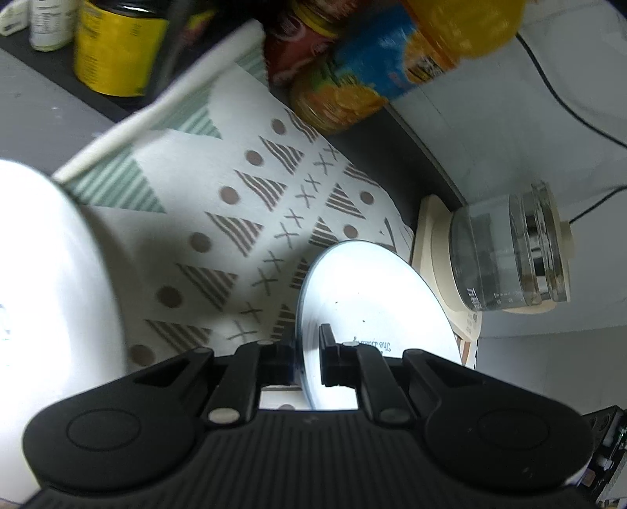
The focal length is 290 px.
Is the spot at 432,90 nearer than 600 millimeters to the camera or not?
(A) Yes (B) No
A
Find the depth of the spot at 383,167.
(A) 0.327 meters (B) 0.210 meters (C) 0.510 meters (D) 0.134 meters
A
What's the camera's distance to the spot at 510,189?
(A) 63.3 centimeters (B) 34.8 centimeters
B
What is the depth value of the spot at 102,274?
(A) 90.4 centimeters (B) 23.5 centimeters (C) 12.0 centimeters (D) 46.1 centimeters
C
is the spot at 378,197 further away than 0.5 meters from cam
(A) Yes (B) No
B
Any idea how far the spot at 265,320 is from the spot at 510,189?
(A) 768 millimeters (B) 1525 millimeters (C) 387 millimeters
C
